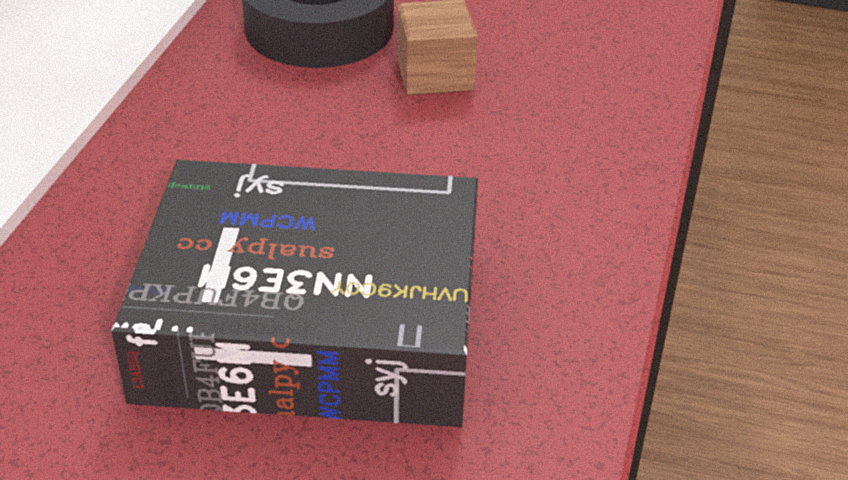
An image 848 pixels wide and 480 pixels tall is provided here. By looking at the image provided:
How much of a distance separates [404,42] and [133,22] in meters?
0.108

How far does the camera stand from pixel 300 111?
432 millimetres

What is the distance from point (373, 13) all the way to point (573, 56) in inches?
3.04

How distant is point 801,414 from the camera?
157.0 centimetres

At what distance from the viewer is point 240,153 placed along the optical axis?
412 mm

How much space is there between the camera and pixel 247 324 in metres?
0.310

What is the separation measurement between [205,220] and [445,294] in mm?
72

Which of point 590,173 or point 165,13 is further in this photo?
point 165,13

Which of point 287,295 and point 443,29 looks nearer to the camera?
point 287,295

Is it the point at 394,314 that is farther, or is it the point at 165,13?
the point at 165,13

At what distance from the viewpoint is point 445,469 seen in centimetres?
31.3

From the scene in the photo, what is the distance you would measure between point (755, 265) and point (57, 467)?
158.4 centimetres

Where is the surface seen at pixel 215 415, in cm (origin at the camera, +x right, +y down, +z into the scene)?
(-5.5, 4.6, 32.5)

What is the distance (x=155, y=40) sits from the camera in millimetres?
455

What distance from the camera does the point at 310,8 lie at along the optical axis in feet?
1.471

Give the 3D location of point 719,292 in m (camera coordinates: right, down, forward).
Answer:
(0.419, 0.074, 1.741)

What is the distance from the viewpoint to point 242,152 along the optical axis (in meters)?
0.413
